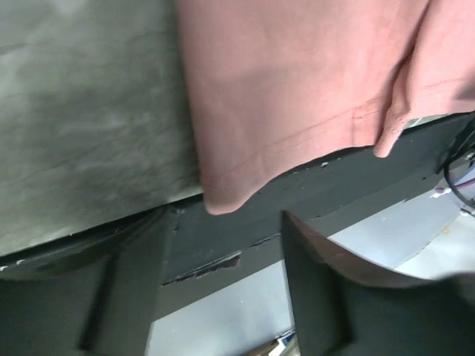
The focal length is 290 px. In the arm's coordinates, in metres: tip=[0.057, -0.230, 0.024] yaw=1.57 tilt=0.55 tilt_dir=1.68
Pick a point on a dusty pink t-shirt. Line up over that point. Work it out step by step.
Dusty pink t-shirt: pixel (295, 81)
Where the gripper would land: (221, 209)
Offset right in the image ≈ 0.047 m
Offset up in the image ≈ 0.055 m
Image right, in the arm's axes = (cos(yaw), sin(yaw)) = (cos(1.57), sin(1.57)) = (0.001, 1.000)
Image up, in the arm's axes = (-sin(yaw), cos(yaw)) = (-1.000, 0.001)
Move = offset right × image right + offset up × image up = 0.047 × (0.001, 1.000) + 0.055 × (-1.000, 0.001) = (-0.055, 0.047) m
Goal = tip + move = (0.057, -0.230) + (-0.055, 0.047) = (0.002, -0.183) m
Distance to move = √((-0.055)² + 0.047²) = 0.072 m
Lined up before moving (within 0.02 m)? 0.072 ≥ 0.02, so no
